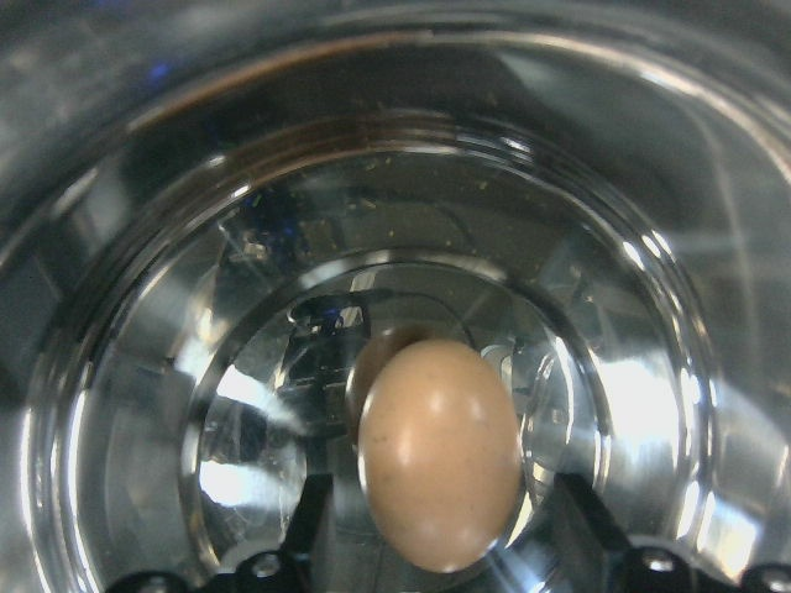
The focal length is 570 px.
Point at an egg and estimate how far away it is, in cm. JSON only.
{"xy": [440, 451], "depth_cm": 13.6}
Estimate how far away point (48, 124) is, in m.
0.088
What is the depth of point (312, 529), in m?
0.125
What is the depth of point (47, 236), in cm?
10.8
